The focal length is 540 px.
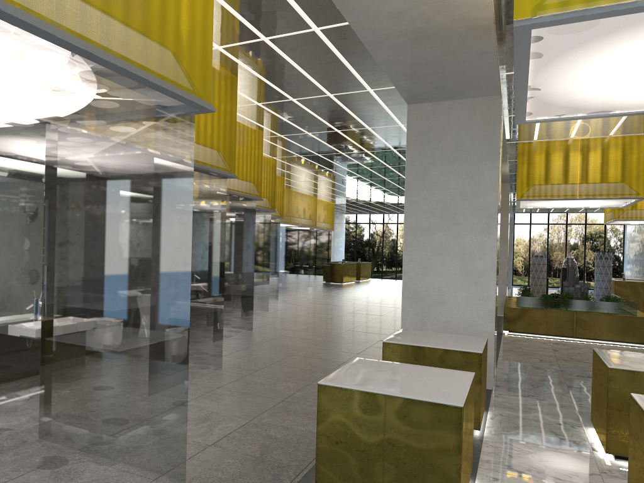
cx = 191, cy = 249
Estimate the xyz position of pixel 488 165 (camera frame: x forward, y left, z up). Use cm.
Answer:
(984, -546, 155)

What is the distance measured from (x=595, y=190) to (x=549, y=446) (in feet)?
38.4

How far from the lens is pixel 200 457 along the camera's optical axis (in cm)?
623

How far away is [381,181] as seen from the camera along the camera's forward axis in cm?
2629

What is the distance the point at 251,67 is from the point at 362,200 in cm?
2815

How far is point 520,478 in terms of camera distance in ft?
19.4

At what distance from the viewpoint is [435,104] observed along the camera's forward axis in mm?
10315

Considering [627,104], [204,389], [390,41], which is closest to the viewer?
[627,104]

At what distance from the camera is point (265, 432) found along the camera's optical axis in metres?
7.16

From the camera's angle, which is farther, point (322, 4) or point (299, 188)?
point (299, 188)

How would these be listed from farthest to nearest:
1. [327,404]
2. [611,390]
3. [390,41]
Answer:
[390,41] > [611,390] > [327,404]

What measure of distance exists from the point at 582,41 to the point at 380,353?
9.73 metres

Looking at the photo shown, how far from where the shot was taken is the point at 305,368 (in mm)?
11030

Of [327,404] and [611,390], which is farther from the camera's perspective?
[611,390]

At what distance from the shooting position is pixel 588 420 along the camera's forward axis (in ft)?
26.6

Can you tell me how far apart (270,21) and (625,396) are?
6.77m

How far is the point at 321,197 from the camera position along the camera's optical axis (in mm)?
35435

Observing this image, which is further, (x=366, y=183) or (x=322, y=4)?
(x=366, y=183)

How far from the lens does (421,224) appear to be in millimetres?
10428

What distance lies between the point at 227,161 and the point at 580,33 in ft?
22.6

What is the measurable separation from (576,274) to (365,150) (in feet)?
29.4

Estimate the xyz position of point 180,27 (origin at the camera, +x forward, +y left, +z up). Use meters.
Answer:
(5.04, 0.10, 2.08)

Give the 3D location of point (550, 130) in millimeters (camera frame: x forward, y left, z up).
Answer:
(14644, -9807, 3252)
